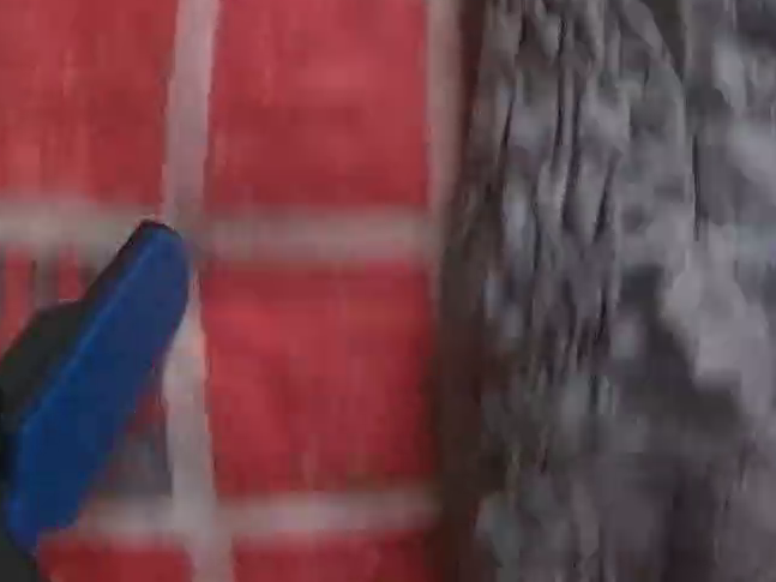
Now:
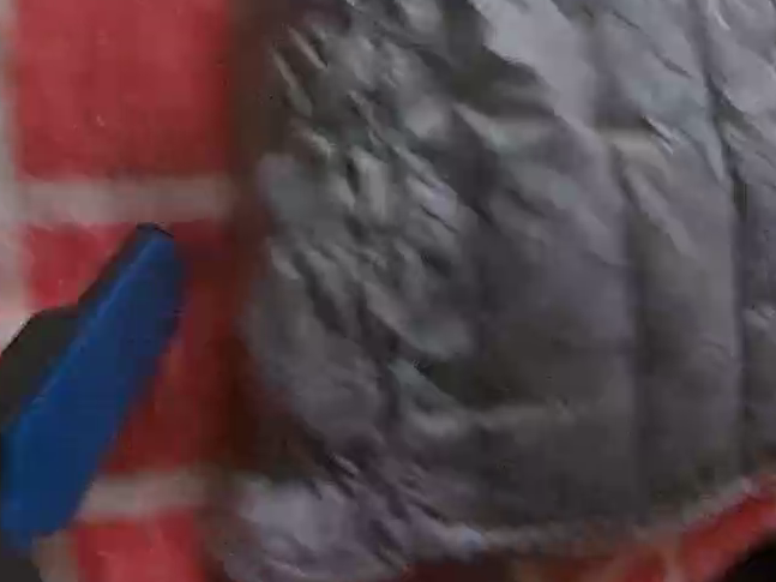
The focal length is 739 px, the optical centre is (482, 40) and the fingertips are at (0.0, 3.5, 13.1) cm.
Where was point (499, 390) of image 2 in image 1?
out of view
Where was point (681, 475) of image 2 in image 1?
out of view
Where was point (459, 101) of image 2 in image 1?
[660, 419]
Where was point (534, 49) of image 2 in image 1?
[730, 353]
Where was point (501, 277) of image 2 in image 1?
[686, 564]
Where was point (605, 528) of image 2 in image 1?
out of view
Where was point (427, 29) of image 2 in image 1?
[633, 355]
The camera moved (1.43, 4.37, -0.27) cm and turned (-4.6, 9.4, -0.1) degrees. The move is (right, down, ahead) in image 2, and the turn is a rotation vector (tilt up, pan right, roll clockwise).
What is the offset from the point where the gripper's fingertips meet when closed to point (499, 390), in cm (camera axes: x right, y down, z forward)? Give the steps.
Same point in image 1: out of view, so can't triangulate
Estimated depth ≈ 10.9 cm
Right of the camera ≈ 0.3 cm
Down from the camera ≈ 5.6 cm
Offset = (right, down, depth) − fingertips = (0.3, 5.6, 10.9) − (0.0, 3.5, 13.1) = (0.3, 2.1, -2.2) cm
Between the fingers? maybe
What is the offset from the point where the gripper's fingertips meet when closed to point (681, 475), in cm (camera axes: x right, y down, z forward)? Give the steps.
Same point in image 1: out of view, so can't triangulate
Estimated depth ≈ 12.9 cm
Right of the camera ≈ 4.1 cm
Down from the camera ≈ 9.0 cm
Offset = (right, down, depth) − fingertips = (4.1, 9.0, 12.9) − (0.0, 3.5, 13.1) = (4.1, 5.5, -0.2) cm
Between the fingers? no
